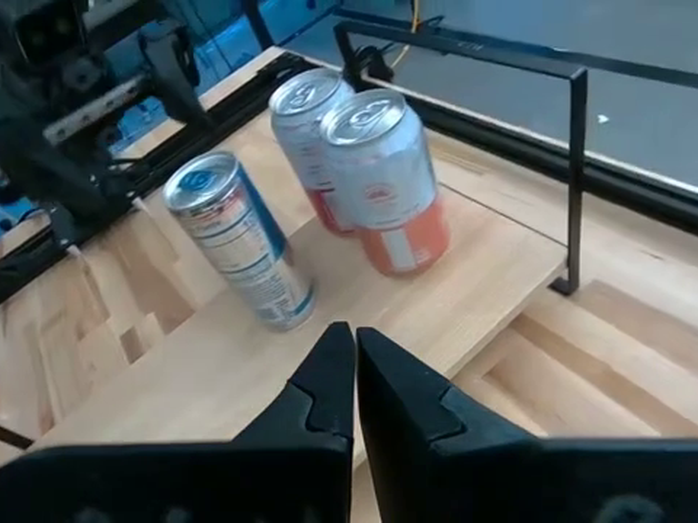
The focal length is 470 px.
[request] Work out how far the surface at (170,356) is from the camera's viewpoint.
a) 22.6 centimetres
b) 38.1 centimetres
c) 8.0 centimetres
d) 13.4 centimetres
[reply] b)
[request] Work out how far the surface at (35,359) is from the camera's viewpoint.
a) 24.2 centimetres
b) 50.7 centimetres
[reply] b)
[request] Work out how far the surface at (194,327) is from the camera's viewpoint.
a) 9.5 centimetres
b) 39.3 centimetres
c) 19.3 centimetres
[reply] b)
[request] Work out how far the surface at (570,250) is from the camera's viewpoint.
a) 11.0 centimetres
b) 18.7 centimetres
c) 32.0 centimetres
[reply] c)
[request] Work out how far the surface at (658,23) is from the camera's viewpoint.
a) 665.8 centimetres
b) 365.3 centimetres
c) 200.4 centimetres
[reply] c)
